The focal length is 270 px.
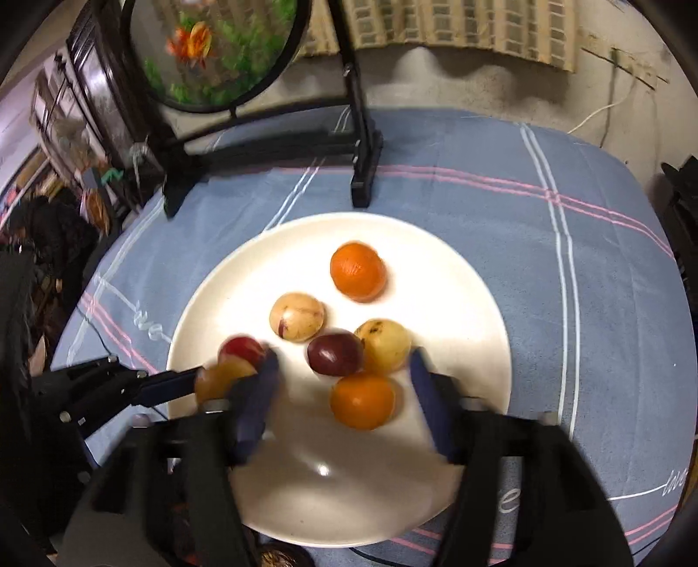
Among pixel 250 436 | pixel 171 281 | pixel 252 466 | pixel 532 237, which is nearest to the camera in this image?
pixel 250 436

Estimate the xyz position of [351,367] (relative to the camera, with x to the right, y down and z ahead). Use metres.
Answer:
(0.003, 0.043, 0.136)

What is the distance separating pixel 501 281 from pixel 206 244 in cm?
32.1

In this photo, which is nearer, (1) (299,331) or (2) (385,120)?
(1) (299,331)

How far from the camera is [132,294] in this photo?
288mm

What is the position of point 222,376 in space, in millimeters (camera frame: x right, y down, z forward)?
(-73, 55, 142)

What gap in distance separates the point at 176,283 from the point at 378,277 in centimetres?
24.1

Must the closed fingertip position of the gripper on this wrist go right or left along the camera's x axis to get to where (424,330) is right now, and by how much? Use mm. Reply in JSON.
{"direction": "right", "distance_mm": 56}

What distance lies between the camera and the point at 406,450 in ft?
0.47

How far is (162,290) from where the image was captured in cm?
27.6

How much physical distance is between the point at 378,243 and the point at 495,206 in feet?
0.43

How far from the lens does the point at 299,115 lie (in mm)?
463

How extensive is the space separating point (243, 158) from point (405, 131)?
0.799 feet

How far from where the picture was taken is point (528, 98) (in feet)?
1.79

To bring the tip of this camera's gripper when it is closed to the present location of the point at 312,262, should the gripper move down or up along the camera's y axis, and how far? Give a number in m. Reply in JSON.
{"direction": "up", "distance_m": 0.056}

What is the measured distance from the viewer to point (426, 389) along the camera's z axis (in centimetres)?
9.3

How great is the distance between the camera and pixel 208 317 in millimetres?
216

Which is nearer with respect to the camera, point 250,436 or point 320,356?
point 250,436

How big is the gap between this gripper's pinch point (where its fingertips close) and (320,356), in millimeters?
15

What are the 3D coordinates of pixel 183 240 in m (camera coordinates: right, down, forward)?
(-0.226, -0.061, 0.321)

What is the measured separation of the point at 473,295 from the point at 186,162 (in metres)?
0.48

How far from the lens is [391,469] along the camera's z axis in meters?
0.14

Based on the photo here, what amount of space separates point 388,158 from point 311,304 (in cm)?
23.0

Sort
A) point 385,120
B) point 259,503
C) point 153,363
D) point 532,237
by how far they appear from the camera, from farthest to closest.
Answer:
point 385,120 > point 153,363 > point 532,237 > point 259,503

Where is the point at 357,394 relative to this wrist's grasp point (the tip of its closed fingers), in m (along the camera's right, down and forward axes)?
(0.006, 0.026, 0.013)

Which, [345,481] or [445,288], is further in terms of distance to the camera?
[445,288]

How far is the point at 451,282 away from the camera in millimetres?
185
